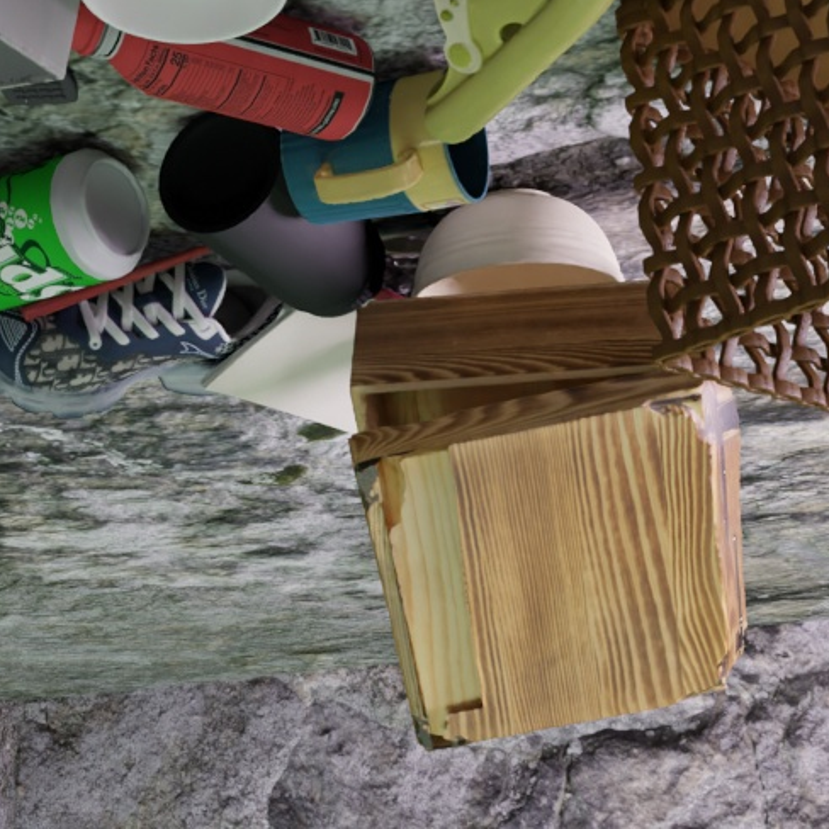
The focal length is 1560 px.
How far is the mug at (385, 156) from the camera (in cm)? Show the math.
Edge pixels: (282, 177), (486, 137)
Physical span across the view ≈ 12.4 cm
Span in the image = √((486 - 282)² + (177 - 137)²) = 208 px
Depth = focal length · physical span / span in the image = 1560 · 12.4 / 208 = 93.0 cm
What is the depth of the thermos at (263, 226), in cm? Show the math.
Edge pixels: (174, 137), (378, 292)
Physical span across the view ≈ 17.1 cm
Span in the image = √((378 - 174)² + (292 - 137)²) = 256 px
Depth = focal length · physical span / span in the image = 1560 · 17.1 / 256 = 104.2 cm
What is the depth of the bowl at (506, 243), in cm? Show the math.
Edge pixels: (415, 271), (616, 254)
Physical span across the view ≈ 14.3 cm
Span in the image = √((616 - 415)² + (271 - 254)²) = 202 px
Depth = focal length · physical span / span in the image = 1560 · 14.3 / 202 = 110.4 cm
